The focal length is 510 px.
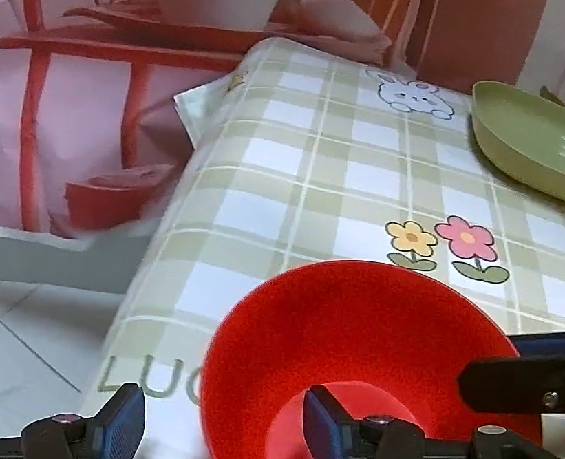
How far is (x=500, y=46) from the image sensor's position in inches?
19.21

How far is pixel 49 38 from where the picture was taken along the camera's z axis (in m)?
0.508

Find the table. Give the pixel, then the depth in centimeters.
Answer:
[300, 195], 31.3 centimeters

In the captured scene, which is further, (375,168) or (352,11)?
(352,11)

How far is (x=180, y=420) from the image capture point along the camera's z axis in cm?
19.0

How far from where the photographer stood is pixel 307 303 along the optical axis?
187 millimetres

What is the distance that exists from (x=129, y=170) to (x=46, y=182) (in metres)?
0.112

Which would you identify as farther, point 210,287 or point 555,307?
point 555,307

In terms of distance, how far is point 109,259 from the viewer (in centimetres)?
64.4

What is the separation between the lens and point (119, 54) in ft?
1.757

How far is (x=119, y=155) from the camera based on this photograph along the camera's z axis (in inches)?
21.96

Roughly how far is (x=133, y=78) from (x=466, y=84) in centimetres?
37.2

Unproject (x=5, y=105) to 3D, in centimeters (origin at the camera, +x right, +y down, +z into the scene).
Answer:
(-33.0, -15.7, 54.5)

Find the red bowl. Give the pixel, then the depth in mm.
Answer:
(362,353), 195 mm

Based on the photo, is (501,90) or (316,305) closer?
(316,305)

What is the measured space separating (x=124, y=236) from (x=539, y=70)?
0.522 m

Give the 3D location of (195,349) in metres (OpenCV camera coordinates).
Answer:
(-0.037, 0.052, 0.216)

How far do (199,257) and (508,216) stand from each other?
0.711 ft

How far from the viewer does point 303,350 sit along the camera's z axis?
7.45 inches
